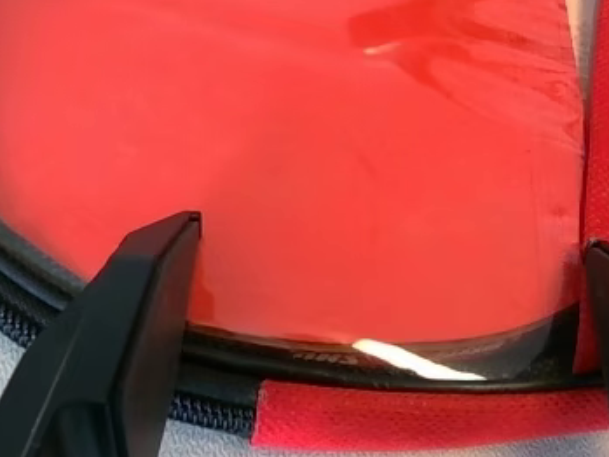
Please estimate how far the spot at (x=152, y=281) lies from the spot at (x=574, y=417). Answer in cm. A rough figure will do.
Answer: I'd say 8 cm.
What is the distance between the spot at (x=51, y=103) and the spot at (x=466, y=429), measured point to point, in cm? A rough figure will do.
Answer: Somewhere around 10 cm.
From the camera's point of view, which is nearer: the spot at (x=466, y=429) or the spot at (x=51, y=103)?
Answer: the spot at (x=466, y=429)
Nearer to camera: the spot at (x=74, y=328), or the spot at (x=465, y=58)?
Answer: The spot at (x=74, y=328).
Determine the distance from the spot at (x=136, y=112) to the spot at (x=74, y=328). Answer in cm. A rough figure will do.
Answer: Around 6 cm, point to point.
distance from camera to the spot at (x=574, y=417), in cm? A rough figure will do.
Answer: Its depth is about 12 cm.
